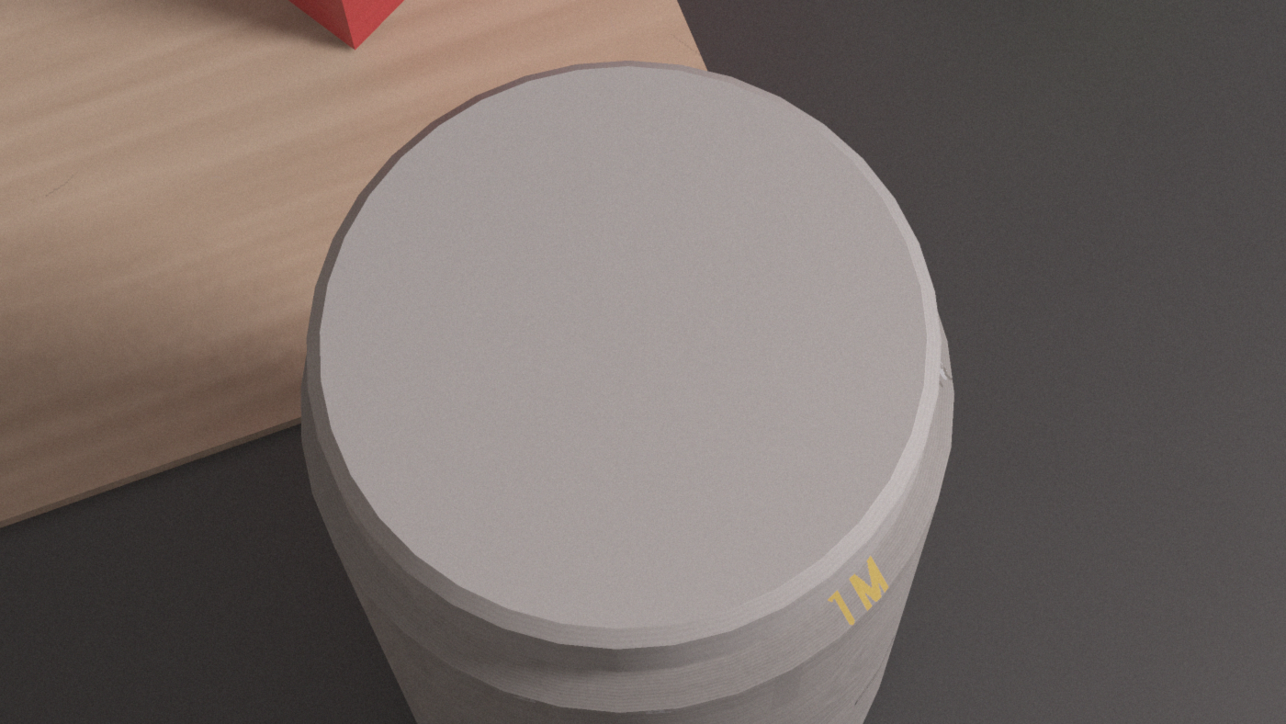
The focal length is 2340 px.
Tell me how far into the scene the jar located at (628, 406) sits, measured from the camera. Close to 292mm.
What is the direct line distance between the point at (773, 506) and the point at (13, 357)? Estimated: 196mm.
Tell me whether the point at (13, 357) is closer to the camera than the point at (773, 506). No
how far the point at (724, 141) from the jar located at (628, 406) Somewhere around 39mm.
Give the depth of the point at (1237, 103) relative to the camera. Estimated at 449mm.
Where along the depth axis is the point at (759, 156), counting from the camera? Somewhere near 304mm.
